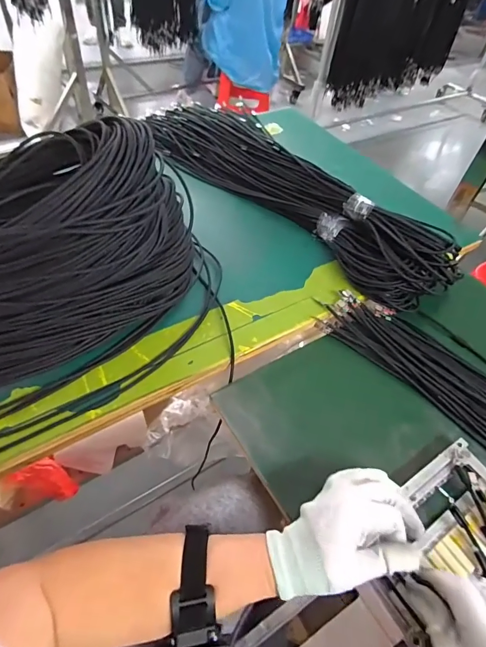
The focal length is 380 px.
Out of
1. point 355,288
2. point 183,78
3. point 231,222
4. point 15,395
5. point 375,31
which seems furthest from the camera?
point 183,78

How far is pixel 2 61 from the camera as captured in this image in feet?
6.951

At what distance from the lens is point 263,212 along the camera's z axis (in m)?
0.679

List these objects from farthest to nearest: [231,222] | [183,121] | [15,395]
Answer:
[183,121], [231,222], [15,395]

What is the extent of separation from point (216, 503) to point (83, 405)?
184mm

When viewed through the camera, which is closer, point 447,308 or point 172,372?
point 172,372

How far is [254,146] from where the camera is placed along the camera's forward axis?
0.736 m

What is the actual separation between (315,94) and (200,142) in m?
1.692

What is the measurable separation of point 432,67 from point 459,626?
2802 millimetres

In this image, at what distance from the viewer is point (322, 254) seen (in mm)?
653

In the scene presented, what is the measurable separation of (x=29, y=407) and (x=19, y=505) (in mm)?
367

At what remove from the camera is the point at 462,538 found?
14.97 inches

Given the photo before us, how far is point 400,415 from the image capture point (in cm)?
48.7

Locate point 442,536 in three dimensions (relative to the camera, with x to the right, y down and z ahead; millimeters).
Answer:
(203, 217, 387)

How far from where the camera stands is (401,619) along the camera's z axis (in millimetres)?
339

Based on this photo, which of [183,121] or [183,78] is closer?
[183,121]

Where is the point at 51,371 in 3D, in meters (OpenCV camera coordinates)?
(-0.229, 0.058, 0.455)

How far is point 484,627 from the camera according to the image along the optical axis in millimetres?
270

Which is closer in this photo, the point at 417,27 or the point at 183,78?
the point at 417,27

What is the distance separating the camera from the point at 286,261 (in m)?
0.689

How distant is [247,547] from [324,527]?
0.229ft

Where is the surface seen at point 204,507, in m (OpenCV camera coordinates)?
(-0.040, 0.191, 0.394)

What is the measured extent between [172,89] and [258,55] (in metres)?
0.565
